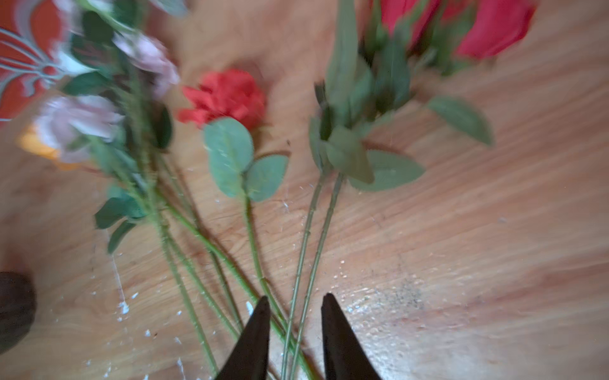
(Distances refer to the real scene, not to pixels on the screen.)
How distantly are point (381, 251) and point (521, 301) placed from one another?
9.5 centimetres

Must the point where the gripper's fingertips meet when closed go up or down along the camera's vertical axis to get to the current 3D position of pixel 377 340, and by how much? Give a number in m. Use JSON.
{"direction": "down", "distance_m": 0.070}

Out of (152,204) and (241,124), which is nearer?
(241,124)

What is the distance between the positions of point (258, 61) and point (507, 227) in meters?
0.267

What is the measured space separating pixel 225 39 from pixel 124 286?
30.7 centimetres

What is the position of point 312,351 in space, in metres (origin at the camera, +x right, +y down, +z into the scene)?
(0.013, 0.139, 0.187)

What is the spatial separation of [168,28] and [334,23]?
0.749ft

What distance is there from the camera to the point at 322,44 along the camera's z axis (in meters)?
0.218

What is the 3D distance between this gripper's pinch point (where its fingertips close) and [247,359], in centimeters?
3.5

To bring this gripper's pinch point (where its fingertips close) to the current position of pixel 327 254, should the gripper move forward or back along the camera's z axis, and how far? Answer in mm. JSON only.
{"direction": "forward", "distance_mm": 99}

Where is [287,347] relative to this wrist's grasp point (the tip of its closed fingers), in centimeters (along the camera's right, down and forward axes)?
(-0.8, 8.7, 9.6)

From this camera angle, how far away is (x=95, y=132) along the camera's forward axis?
23.8cm

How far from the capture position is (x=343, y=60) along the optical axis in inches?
5.72

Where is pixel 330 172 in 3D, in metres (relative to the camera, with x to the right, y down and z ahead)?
(0.031, -0.010, 0.199)

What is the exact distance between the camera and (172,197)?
9.99 inches

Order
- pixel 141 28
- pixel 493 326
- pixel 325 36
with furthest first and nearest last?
1. pixel 141 28
2. pixel 325 36
3. pixel 493 326

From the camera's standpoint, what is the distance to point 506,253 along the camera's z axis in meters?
0.156

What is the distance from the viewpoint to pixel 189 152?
25.4 cm

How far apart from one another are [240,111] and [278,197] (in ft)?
0.273

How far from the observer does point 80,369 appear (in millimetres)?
265

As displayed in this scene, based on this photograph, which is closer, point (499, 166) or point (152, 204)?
point (499, 166)

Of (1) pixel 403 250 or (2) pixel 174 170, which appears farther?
(2) pixel 174 170

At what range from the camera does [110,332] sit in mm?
257

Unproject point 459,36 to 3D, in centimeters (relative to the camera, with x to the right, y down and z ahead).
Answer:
(11.0, -9.3, 14.3)

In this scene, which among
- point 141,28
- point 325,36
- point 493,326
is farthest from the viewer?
point 141,28

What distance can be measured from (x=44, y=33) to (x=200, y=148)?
1.055 feet

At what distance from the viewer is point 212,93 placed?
0.190 metres
